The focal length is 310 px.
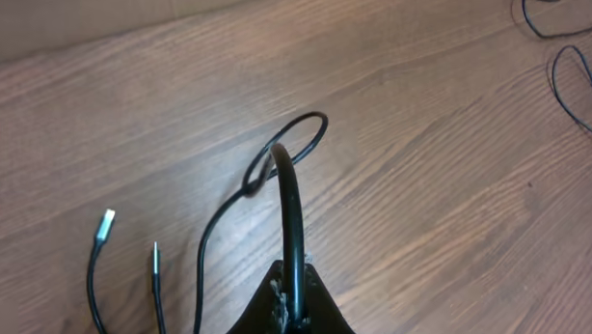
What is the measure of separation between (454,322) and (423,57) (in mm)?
372

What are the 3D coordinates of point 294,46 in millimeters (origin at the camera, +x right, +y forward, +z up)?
(-2, 417, 160)

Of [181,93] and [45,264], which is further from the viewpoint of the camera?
[181,93]

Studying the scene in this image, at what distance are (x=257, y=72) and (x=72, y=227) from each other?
259 millimetres

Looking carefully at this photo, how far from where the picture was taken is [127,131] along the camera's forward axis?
33.3 cm

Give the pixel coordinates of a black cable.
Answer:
(295, 201)

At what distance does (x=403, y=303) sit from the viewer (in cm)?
37.2

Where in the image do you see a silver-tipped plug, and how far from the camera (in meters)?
(102, 225), 0.304 meters

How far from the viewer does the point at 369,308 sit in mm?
360

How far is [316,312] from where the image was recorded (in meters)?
0.06

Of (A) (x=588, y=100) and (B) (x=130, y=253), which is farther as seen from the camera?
(A) (x=588, y=100)

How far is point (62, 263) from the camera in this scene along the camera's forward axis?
0.29 metres

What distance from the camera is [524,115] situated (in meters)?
0.51

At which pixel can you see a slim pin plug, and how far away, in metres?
(154, 255), 0.311 metres

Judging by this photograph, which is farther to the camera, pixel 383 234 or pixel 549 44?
pixel 549 44

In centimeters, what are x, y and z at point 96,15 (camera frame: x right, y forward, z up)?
(-20.5, 32.0, 15.5)

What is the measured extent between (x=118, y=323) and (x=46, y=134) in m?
0.20

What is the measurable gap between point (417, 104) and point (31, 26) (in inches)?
18.00

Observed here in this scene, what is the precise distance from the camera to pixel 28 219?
0.29 meters

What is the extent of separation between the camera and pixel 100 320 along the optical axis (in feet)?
0.94

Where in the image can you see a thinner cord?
(206, 230)
